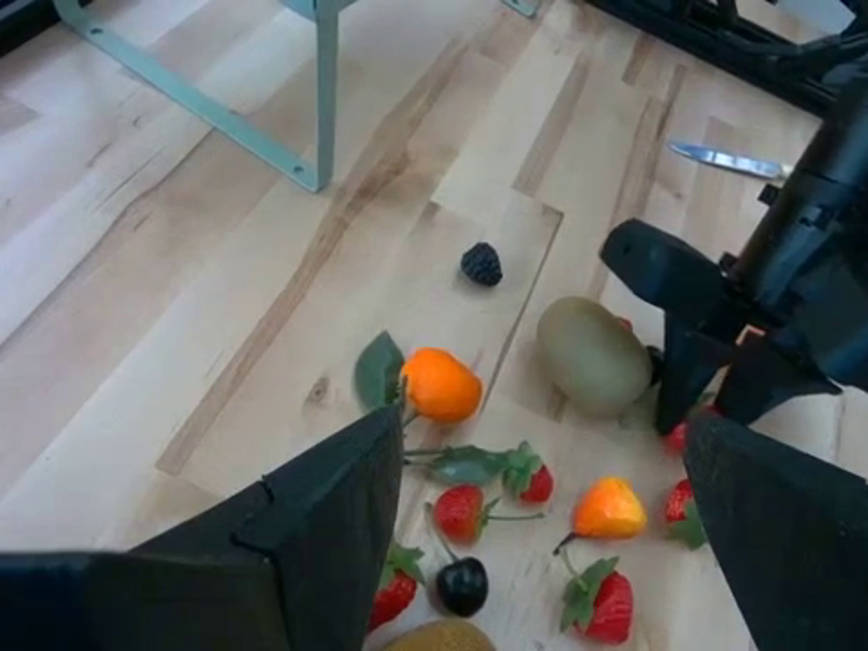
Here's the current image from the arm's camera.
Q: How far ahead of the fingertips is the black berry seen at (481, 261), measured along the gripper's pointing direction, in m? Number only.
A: 0.25
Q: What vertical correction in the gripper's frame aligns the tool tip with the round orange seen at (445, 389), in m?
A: down 0.07
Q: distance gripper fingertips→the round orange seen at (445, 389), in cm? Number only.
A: 18
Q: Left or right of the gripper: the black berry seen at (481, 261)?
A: left
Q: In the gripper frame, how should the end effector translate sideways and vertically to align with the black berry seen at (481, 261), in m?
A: left 0.02, down 0.03
